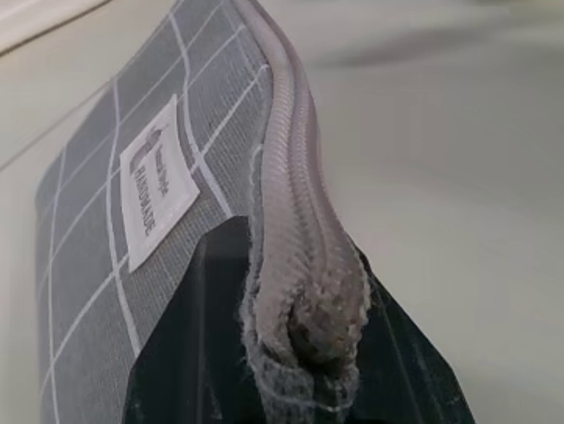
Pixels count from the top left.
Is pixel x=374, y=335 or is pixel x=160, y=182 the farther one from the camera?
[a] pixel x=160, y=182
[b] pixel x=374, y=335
a

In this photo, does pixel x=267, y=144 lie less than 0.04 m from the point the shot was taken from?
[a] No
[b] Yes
a

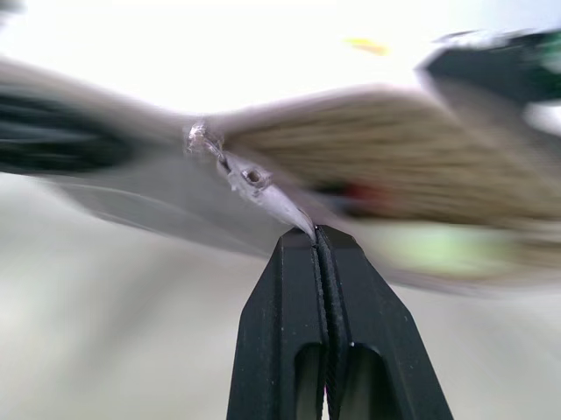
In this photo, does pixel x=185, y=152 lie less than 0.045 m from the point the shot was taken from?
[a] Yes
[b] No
b

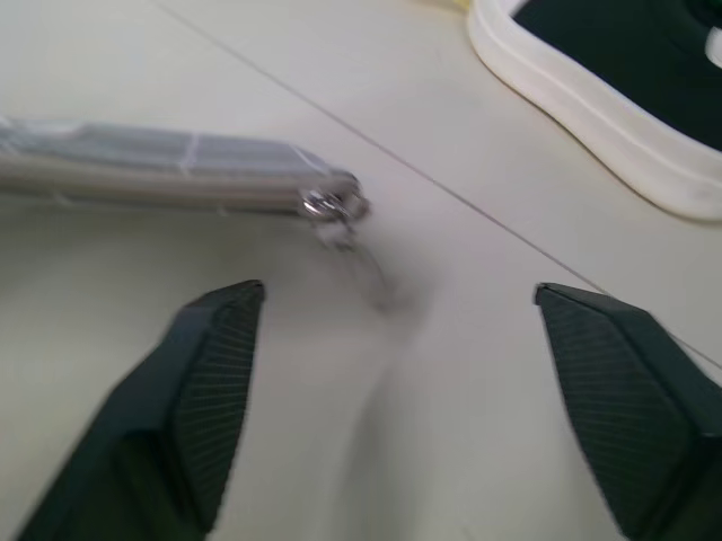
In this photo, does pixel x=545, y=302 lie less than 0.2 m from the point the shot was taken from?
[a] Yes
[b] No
a

